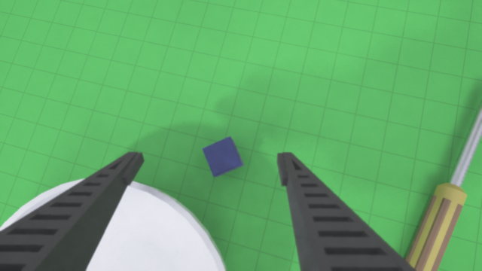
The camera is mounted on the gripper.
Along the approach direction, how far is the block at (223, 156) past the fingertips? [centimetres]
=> approx. 2.0 cm
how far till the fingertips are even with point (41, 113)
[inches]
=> approx. 2.5 in
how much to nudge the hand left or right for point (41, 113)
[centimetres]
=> left 13.6 cm
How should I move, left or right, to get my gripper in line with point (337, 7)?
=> right
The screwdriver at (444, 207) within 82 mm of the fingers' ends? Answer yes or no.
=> no
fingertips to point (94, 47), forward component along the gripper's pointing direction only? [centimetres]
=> approx. 9.6 cm
